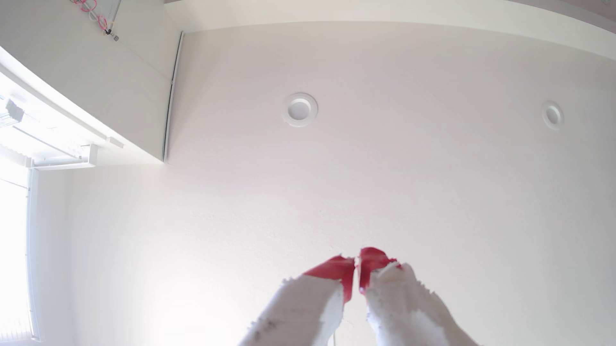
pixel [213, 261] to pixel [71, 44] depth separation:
30.5 centimeters
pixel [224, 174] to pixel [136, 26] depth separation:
14.0 centimeters
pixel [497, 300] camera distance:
71.4 centimeters
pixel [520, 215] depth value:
73.6 centimeters
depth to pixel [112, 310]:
77.0 centimeters
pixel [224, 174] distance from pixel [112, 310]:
44.6 centimeters
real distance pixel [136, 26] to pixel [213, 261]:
51.4 centimeters
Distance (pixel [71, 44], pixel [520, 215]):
90.7 centimeters
